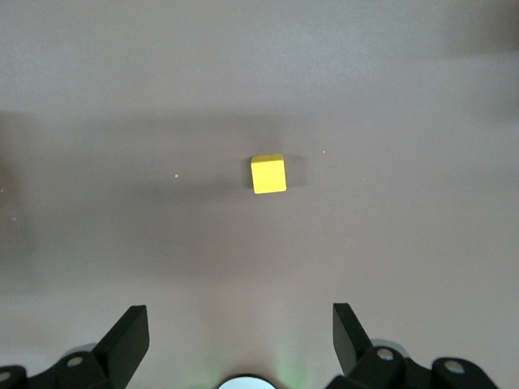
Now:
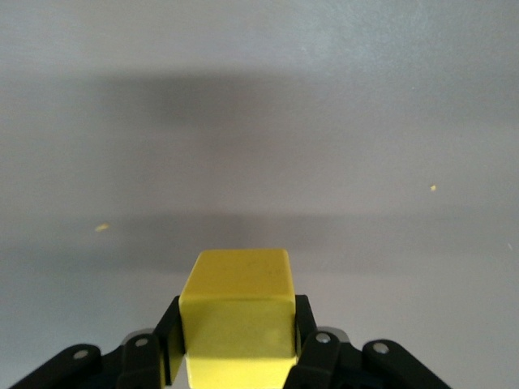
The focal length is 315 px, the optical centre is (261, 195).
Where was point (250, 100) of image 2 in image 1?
[244, 117]
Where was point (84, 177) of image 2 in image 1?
[171, 152]
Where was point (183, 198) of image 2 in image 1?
[215, 161]
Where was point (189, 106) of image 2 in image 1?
[219, 120]
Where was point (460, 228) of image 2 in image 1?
[342, 171]
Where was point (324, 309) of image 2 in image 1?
[284, 216]
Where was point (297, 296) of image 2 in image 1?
on the gripper
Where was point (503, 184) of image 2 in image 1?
[357, 149]
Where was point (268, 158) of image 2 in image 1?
[252, 141]
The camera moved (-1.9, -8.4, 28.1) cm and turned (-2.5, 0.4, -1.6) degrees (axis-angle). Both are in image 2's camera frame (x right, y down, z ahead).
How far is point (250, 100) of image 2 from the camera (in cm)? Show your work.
Same point in image 1: (244, 117)
Lens distortion: small
With the camera's turn undone = (244, 117) rotated by (2.5, -0.4, 1.6) degrees = (244, 102)
Shift in x = 244 - 250 = -6 px, too small to triangulate
Estimated depth ~ 20.4 cm
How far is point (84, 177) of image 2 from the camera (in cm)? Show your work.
Same point in image 1: (171, 152)
Lens distortion: small
With the camera's turn undone = (171, 152) rotated by (2.5, -0.4, 1.6) degrees = (169, 135)
Shift in x = 169 - 84 = 85 px
Pixels from centre = 169 - 261 = -92 px
Depth = (focal length * move right - pixels from centre * move ahead) / shift = (315 * (-1.9) - (-92) * 28.1) / 85 = (-598.5 - (-2585.2)) / 85 = 1986.7 / 85 = 23.4 cm
